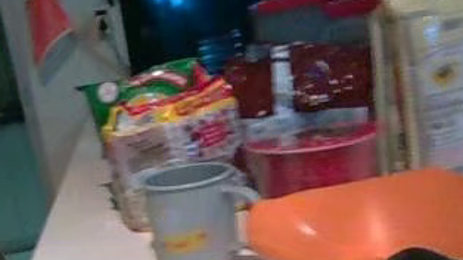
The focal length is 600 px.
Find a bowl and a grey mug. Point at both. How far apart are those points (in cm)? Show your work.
Bowl: at (391, 234), depth ≈ 45.7 cm
Grey mug: at (188, 216), depth ≈ 50.0 cm
Offset across the image ≈ 15.3 cm
Depth offset = 50.0 − 45.7 = 4.3 cm
Total distance = √(offset across the image² + depth offset²) = √(15.3² + 4.3²) = 15.9 cm
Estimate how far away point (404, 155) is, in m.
0.57
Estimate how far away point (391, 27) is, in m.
0.55
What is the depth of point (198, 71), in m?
0.66
